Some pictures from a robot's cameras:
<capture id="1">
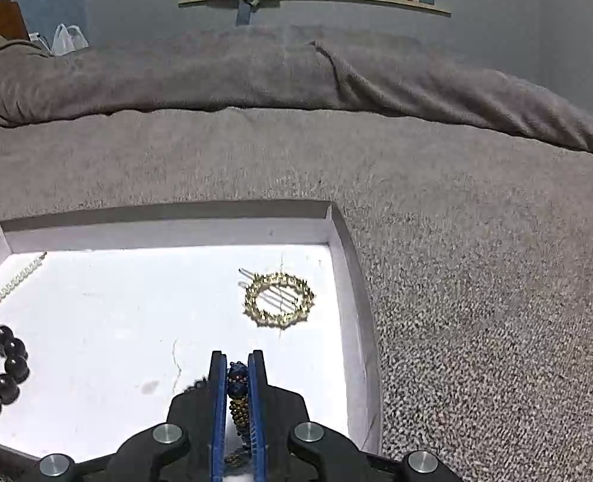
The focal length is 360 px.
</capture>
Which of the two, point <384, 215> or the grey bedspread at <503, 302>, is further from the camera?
point <384, 215>
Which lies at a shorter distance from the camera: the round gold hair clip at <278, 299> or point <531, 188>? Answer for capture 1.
the round gold hair clip at <278, 299>
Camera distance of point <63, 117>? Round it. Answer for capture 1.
27 inches
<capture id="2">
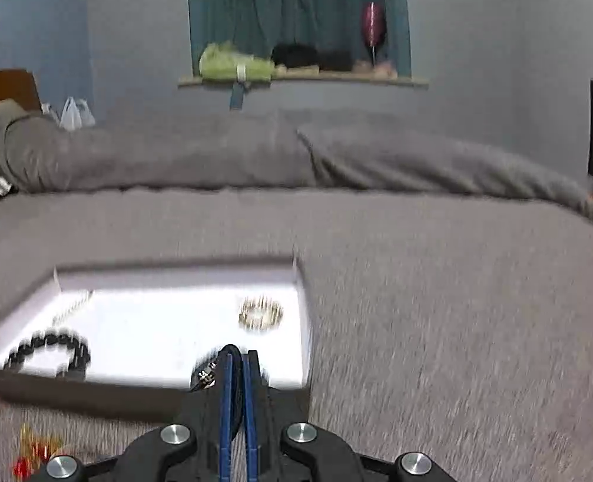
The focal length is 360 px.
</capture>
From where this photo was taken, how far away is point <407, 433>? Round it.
8 inches
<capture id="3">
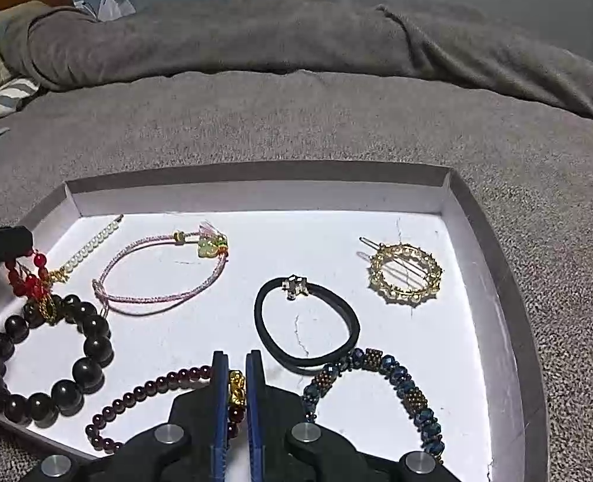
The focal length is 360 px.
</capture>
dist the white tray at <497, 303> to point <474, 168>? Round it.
7 inches
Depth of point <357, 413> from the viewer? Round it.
5 inches
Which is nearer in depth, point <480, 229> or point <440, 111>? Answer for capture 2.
point <480, 229>
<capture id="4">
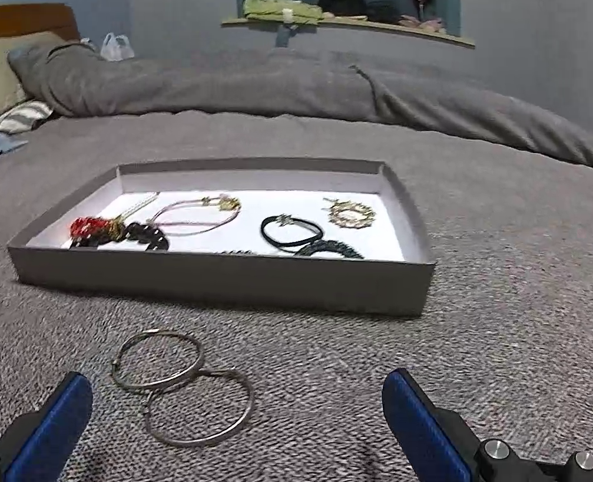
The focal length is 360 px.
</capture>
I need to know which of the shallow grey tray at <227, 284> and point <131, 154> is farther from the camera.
point <131, 154>
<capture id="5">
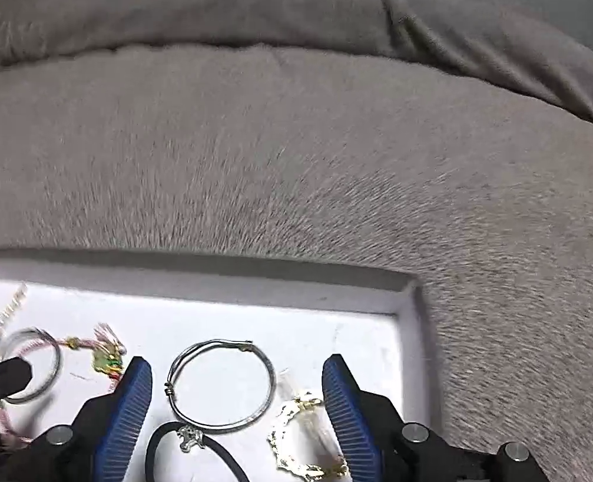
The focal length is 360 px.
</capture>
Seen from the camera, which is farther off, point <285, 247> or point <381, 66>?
point <381, 66>
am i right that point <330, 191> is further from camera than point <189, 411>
yes
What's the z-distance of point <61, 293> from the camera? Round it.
7 inches
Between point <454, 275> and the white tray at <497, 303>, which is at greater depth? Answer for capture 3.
point <454, 275>
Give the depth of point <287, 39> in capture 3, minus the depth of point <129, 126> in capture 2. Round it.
-25 inches
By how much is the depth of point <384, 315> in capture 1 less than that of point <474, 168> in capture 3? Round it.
4 inches
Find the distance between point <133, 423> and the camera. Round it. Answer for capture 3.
5 inches
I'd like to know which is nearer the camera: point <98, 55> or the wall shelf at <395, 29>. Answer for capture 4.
point <98, 55>
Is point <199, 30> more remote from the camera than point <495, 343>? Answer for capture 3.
yes
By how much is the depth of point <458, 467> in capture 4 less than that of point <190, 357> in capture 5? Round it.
4 inches
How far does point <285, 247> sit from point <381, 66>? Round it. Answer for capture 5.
14 inches
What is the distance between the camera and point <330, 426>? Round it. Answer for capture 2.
8 inches
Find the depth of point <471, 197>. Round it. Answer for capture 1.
14 inches
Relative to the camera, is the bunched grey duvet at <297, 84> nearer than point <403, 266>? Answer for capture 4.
no
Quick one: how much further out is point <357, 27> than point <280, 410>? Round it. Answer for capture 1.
71 inches
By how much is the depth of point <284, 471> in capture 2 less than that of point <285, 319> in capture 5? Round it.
4 inches
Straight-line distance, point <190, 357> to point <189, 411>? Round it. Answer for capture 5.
1 inch
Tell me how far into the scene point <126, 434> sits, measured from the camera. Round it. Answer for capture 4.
5 inches
